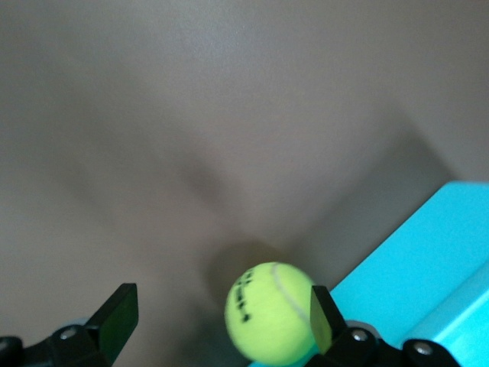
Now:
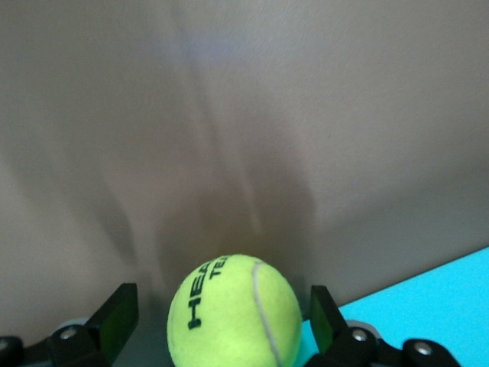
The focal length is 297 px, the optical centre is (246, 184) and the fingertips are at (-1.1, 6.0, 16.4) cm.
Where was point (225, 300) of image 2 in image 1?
[260, 296]
